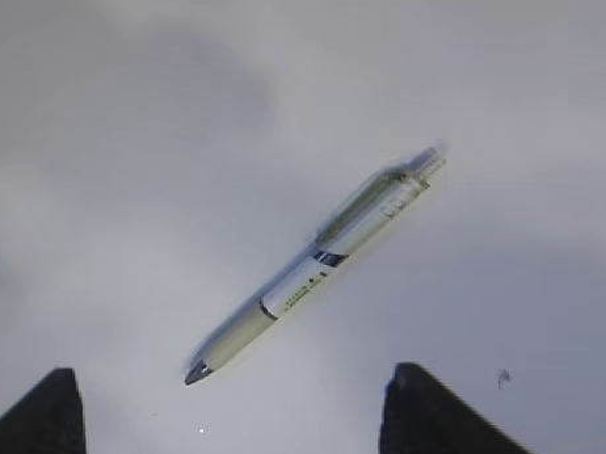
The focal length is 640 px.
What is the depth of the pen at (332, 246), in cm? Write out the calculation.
Real size: about 14.8 cm
Opposite edges: (190, 385), (435, 147)
Apparent size = sqrt((435 - 190)^2 + (385 - 147)^2) = 342 px
Depth = focal length * real size / apparent size = 640 * 14.8 / 342 = 27.7 cm
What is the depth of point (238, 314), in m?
0.289
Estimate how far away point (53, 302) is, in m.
0.302
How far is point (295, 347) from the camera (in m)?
0.290
